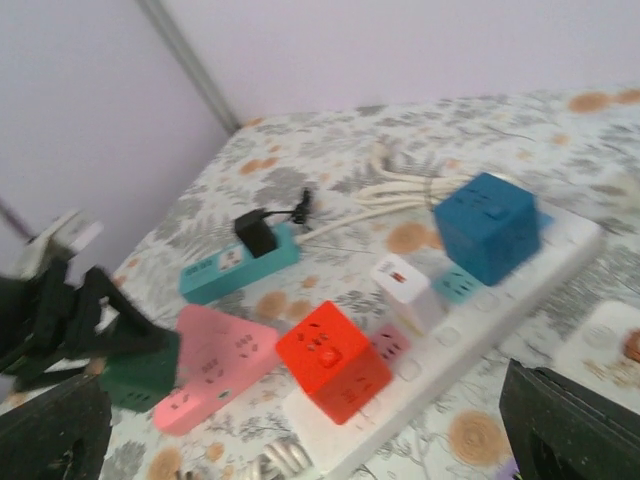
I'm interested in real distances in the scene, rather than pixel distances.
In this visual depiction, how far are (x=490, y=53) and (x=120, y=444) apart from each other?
63.6cm

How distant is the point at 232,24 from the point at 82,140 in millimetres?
315

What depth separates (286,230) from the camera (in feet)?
1.75

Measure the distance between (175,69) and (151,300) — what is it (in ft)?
1.51

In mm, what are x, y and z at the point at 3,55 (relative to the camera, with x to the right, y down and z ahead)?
(-452, -263, 593)

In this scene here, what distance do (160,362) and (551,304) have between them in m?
0.32

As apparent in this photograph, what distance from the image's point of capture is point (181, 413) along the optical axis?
40.8cm

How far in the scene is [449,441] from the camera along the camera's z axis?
32.3 centimetres

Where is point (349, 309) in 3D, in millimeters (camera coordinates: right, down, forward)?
(30, 72, 446)

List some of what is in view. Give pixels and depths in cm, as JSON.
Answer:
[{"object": "teal strip", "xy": [240, 265], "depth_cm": 52.1}, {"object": "pink block", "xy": [215, 365], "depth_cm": 42.5}, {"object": "white adapter", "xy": [635, 350], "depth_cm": 23.0}, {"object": "green plug", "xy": [142, 375], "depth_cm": 32.4}, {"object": "red cube", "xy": [335, 360], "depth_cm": 30.3}]

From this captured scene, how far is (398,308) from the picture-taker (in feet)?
1.17

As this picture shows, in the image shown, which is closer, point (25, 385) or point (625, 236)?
point (25, 385)

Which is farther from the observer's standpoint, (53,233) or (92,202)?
(92,202)

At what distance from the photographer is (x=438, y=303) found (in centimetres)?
34.4

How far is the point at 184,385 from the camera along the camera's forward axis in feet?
1.39

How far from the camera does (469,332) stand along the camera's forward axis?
13.44 inches

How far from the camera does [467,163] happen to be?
520 millimetres
